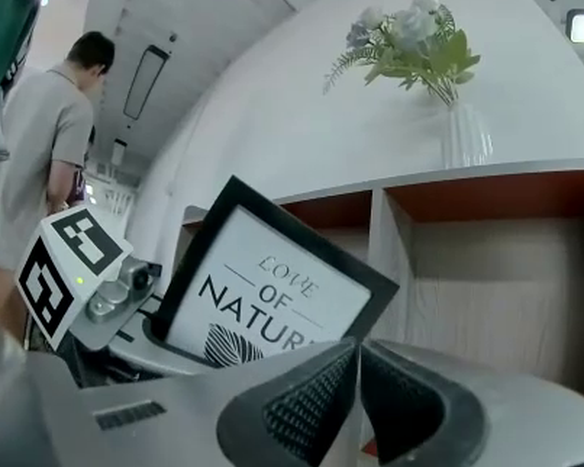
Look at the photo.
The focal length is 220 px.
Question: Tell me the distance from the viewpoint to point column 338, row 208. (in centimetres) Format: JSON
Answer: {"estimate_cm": 30}

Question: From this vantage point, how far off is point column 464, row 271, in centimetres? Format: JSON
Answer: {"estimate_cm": 23}

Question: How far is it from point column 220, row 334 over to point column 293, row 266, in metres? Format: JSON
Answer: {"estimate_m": 0.08}

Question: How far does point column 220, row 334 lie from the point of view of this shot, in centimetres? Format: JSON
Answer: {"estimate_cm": 18}

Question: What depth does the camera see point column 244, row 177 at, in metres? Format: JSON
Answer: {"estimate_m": 0.77}

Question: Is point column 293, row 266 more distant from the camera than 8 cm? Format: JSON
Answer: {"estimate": true}

